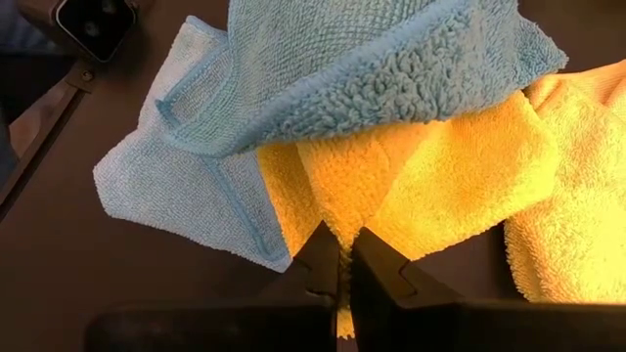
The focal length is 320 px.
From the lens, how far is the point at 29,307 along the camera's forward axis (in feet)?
0.593

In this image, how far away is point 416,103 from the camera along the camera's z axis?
0.307 feet

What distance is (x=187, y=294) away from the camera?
18.6cm

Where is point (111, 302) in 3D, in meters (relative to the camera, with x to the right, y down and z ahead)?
(-0.119, 0.073, 0.183)

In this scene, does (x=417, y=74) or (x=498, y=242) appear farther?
(x=498, y=242)

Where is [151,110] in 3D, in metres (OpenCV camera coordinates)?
(-0.092, -0.037, 0.177)

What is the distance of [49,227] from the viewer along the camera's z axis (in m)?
0.191

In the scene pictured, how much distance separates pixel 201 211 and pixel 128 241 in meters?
0.055

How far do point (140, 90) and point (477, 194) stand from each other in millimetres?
215

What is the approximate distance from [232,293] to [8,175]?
0.534ft

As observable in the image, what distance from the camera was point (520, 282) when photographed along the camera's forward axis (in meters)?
0.188

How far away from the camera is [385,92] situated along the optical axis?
9.1cm

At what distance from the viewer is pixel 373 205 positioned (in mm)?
100

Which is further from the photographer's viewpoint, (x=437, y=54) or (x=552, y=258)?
(x=552, y=258)

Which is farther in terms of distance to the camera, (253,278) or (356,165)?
(253,278)

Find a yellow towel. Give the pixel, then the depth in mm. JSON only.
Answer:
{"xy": [342, 230], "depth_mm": 92}

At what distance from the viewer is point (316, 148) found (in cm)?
9.8

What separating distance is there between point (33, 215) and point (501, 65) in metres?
0.260
